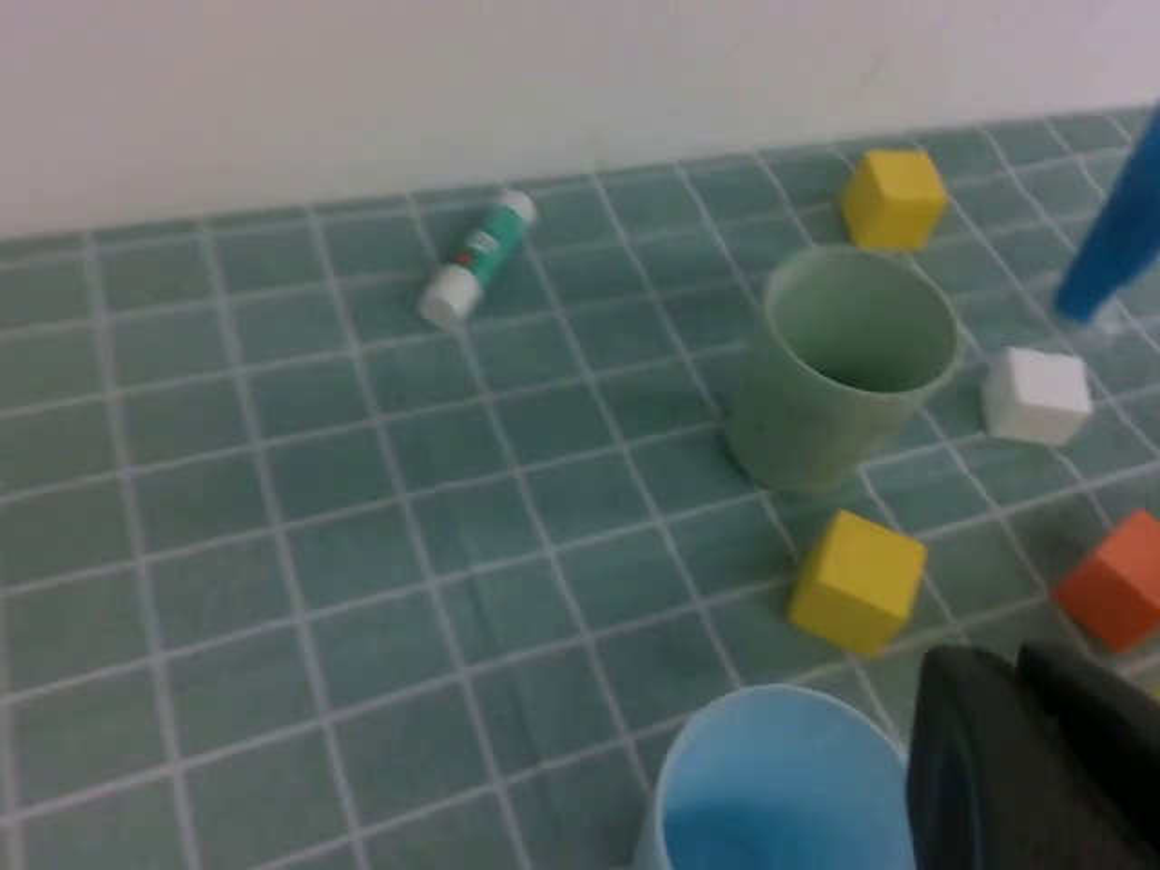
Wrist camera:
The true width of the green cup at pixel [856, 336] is 7 cm.
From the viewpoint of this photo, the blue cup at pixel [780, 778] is 34 cm away.
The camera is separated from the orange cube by 43 cm.
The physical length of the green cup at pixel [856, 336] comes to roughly 10 cm.
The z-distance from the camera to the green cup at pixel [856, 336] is 45 cm.
